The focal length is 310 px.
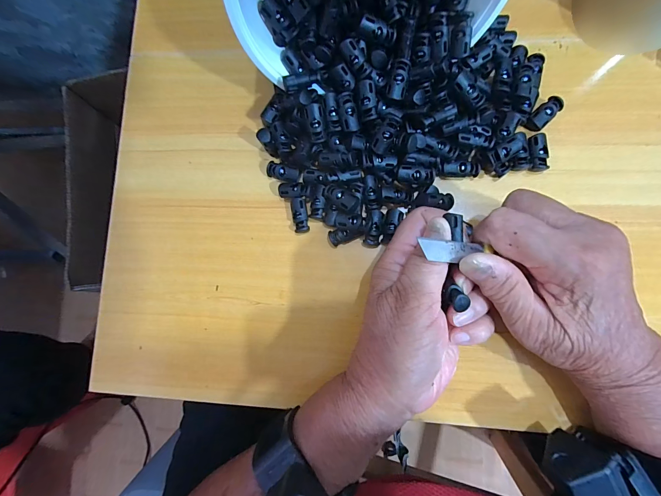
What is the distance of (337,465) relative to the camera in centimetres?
18.3

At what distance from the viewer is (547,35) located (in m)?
0.252

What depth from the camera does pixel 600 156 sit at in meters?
0.239

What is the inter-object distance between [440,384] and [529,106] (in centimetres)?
21.4

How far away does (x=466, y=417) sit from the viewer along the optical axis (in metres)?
0.227

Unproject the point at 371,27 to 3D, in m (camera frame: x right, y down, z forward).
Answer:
(0.027, -0.148, 0.211)

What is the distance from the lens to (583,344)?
166mm

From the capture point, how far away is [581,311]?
16.2 centimetres

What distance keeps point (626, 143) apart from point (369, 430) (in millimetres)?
279

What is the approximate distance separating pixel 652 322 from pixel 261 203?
30.3 centimetres

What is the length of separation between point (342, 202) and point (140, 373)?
0.215m

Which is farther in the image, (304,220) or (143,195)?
(143,195)

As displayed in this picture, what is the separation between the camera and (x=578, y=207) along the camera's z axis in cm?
23.4

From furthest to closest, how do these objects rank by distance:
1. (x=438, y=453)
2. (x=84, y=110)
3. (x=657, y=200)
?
1. (x=438, y=453)
2. (x=84, y=110)
3. (x=657, y=200)

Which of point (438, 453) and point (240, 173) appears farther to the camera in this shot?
point (438, 453)

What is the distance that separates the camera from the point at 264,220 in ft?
0.859

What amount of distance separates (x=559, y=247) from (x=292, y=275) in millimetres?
176

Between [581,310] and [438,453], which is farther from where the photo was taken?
[438,453]

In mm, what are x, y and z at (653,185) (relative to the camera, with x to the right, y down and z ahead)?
(238, -46, 232)

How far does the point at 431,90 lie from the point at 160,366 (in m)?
0.302

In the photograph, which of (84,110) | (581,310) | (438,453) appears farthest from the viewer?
(438,453)

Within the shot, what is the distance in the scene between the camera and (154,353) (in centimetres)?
25.9

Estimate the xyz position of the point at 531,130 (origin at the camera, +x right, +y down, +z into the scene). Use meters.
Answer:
(0.154, -0.090, 0.241)
